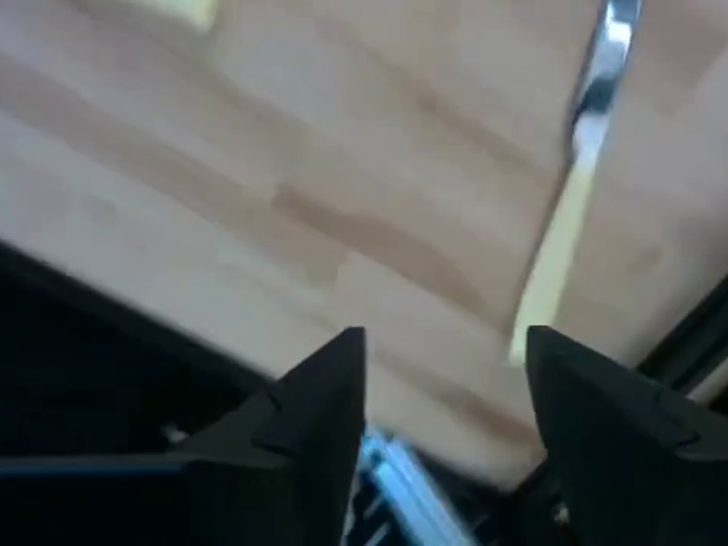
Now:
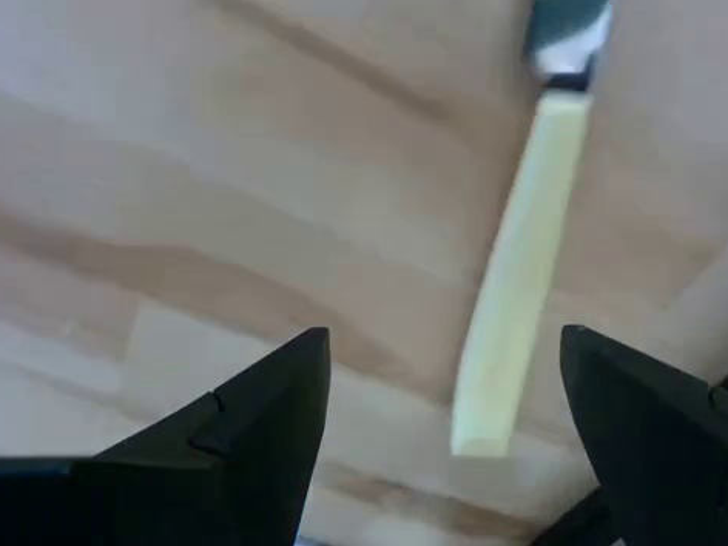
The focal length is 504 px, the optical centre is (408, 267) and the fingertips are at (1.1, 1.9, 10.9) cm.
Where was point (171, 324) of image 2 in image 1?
[362, 267]
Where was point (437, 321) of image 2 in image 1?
[509, 278]
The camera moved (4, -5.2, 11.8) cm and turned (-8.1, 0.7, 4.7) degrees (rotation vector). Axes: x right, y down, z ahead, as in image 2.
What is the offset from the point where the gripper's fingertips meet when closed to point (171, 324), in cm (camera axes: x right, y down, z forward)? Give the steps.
Same point in image 1: (362, 267)
Lens distortion: small
Without the rotation = (362, 267) rotated by (8.1, -0.7, -4.7) degrees = (353, 199)
Disparity in x = 353 - 171 = 182 px
Pixels from centre = 353 - 408 = -55 px
Depth = (focal length * move right - pixels from centre * move ahead) / disparity = (504 * 4 - (-55) * 11.8) / 182 = (2016 - (-649)) / 182 = 2665 / 182 = 14.6 cm
Right of the camera = (x - centre x) * depth / focal length = (171 - 408) * 14.6 / 504 = -6.9 cm
Down from the camera = (y - centre y) * depth / focal length = (324 - 267) * 14.6 / 504 = 1.7 cm
From the fingertips = (right, down, depth) - fingertips = (-6.9, 1.7, 14.6) - (1.1, 1.9, 10.9) = (-8.0, -0.2, 3.7) cm
Between the fingers? no
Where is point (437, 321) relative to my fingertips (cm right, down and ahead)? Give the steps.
Same point in image 1: (509, 278)
Lens distortion: small
Without the rotation = (509, 278) rotated by (8.1, -0.7, -4.7) degrees = (501, 198)
Disparity in y = 198 - 321 = -123 px
Pixels from centre = 198 - 267 = -69 px
Depth = (focal length * move down - pixels from centre * move ahead) / disparity = (504 * (-5.2) - (-69) * 11.8) / (-123) = (-2620.8 - (-814.2)) / (-123) = -1806.6 / (-123) = 14.7 cm
Right of the camera = (x - centre x) * depth / focal length = (437 - 408) * 14.7 / 504 = 0.8 cm
Down from the camera = (y - centre y) * depth / focal length = (321 - 267) * 14.7 / 504 = 1.6 cm
From the fingertips = (right, down, depth) - fingertips = (0.8, 1.6, 14.7) - (1.1, 1.9, 10.9) = (-0.3, -0.3, 3.8) cm
Between the fingers? no
